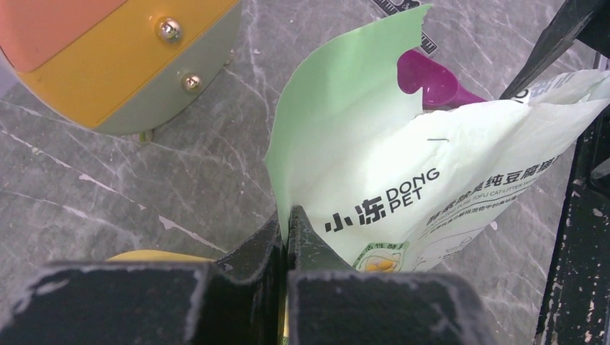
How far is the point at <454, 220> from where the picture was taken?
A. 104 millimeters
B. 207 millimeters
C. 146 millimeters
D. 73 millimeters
B

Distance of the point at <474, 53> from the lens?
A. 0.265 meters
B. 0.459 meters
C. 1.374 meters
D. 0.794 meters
B

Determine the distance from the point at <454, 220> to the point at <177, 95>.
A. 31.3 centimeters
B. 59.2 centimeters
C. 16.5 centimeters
A

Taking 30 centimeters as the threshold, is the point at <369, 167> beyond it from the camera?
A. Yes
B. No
B

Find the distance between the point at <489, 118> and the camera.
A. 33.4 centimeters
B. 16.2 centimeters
B

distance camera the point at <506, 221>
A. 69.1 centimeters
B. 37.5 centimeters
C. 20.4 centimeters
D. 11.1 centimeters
B

